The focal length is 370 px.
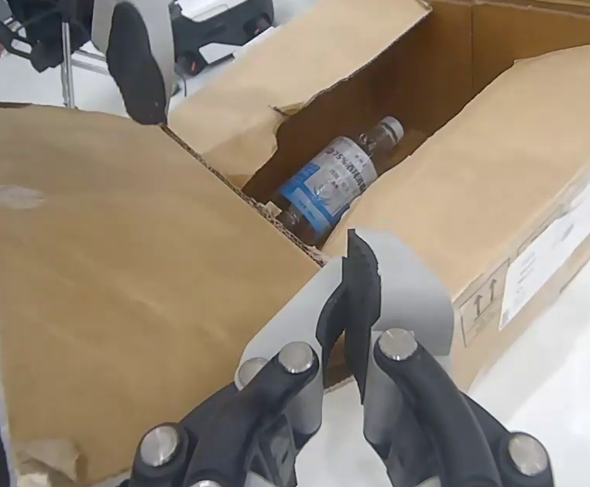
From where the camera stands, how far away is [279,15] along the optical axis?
93.84 inches

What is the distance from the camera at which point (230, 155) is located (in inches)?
11.69

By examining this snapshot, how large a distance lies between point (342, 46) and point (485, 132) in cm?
15.4

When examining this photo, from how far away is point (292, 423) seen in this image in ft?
0.264

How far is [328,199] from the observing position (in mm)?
361

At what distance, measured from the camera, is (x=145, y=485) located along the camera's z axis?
0.066 meters

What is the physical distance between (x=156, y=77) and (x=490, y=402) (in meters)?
0.286

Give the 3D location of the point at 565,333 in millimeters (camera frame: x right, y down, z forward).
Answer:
(205, 70, 253)

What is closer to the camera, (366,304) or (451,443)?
(451,443)

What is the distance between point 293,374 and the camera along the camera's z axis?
0.083 m

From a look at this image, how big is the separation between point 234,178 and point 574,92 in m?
0.233

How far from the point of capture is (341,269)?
0.118m

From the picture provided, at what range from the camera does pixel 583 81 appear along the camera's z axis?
186mm

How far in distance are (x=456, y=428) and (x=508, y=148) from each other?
0.171 meters

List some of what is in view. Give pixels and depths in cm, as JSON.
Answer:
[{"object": "blue label", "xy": [334, 173], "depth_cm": 36.3}]

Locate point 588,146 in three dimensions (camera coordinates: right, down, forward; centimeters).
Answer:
(13.9, -4.7, 15.9)

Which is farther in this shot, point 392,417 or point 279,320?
point 279,320

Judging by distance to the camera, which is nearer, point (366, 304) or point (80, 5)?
point (366, 304)
